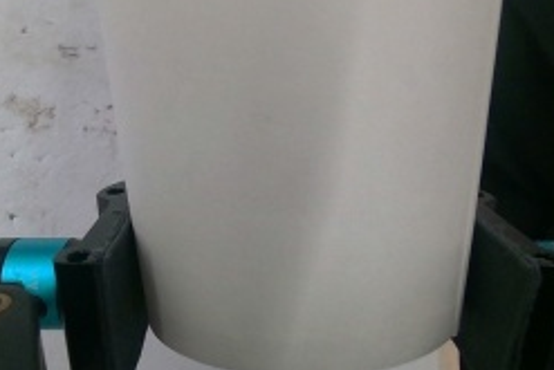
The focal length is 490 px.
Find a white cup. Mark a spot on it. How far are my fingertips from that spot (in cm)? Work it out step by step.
Where the fingertips would meet: at (290, 235), depth ≈ 11.2 cm
White cup: at (301, 48), depth ≈ 6.0 cm
Ahead = object depth - fingertip depth = 6.0 - 11.2 = -5.2 cm
Right of the fingertips ≈ -0.4 cm
Down from the fingertips ≈ -2.6 cm
Distance = √(ahead² + right² + down²) = √((-5.2)² + (-0.4)² + (-2.6)²) = 5.8 cm
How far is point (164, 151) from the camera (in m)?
0.071
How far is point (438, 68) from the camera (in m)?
0.064
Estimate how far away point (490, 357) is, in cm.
7.9
